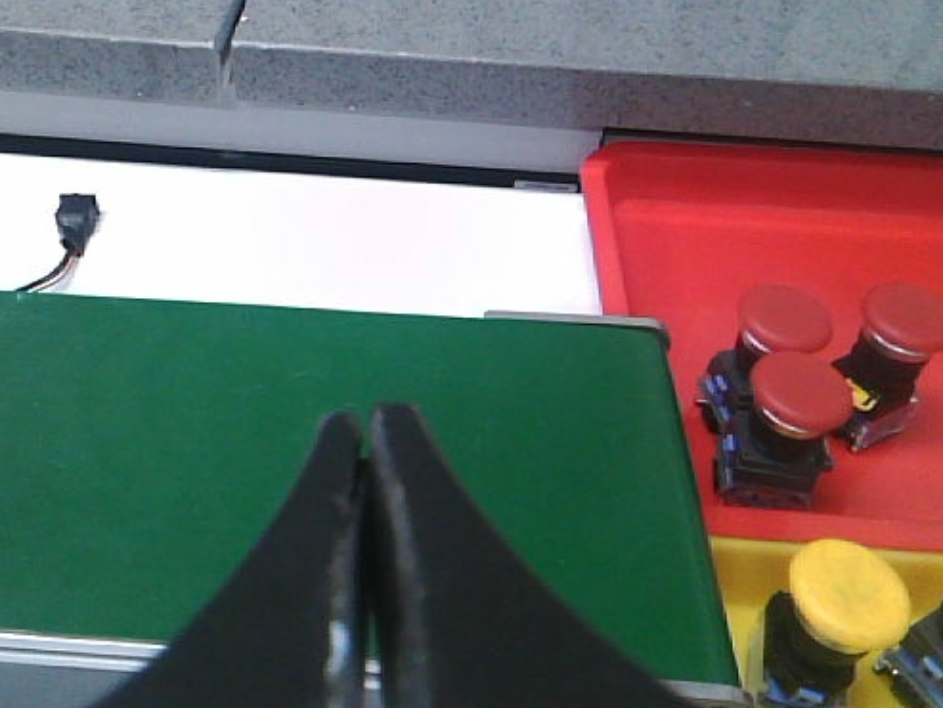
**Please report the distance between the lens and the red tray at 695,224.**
around 55.5 cm

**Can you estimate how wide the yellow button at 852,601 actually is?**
around 3.7 cm

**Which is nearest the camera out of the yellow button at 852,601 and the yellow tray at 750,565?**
the yellow button

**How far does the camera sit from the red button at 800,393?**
around 36.9 cm

